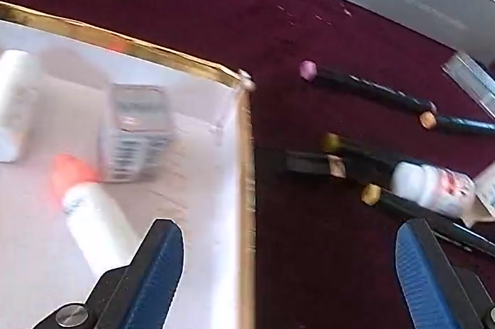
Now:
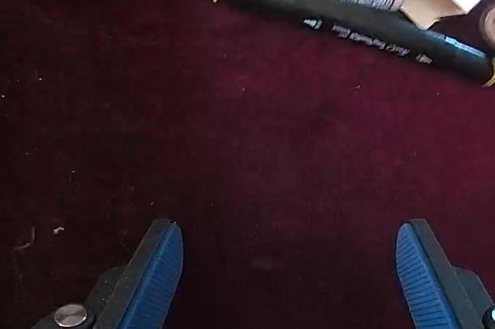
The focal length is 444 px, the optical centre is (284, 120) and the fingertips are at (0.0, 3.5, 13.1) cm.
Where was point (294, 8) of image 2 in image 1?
[407, 214]
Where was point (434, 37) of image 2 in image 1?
[474, 236]
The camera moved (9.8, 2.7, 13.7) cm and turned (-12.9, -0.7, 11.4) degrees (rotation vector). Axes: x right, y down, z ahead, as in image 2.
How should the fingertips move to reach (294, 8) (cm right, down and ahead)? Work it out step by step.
Same point in image 1: (407, 214)
Lens distortion: too large to triangulate
Depth ≈ 18.1 cm
Right of the camera = (x − centre x) × depth / focal length = (294 − 284) × 18.1 / 444 = 0.4 cm
Down from the camera = (y − centre y) × depth / focal length = (8 − 120) × 18.1 / 444 = -4.6 cm
From the fingertips = (right, down, depth) − fingertips = (0.4, -4.6, 18.1) − (0.0, 3.5, 13.1) = (0.4, -8.1, 5.0) cm
If I closed now, would that point be between the fingertips? no
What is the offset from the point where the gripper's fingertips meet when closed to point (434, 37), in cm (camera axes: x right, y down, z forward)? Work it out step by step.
Same point in image 1: (474, 236)
Lens distortion: too large to triangulate
Depth ≈ 19.6 cm
Right of the camera ≈ 7.0 cm
Down from the camera ≈ -3.8 cm
From the fingertips = (right, down, depth) − fingertips = (7.0, -3.8, 19.6) − (0.0, 3.5, 13.1) = (7.0, -7.3, 6.5) cm
If I closed now, would that point be between the fingertips? no
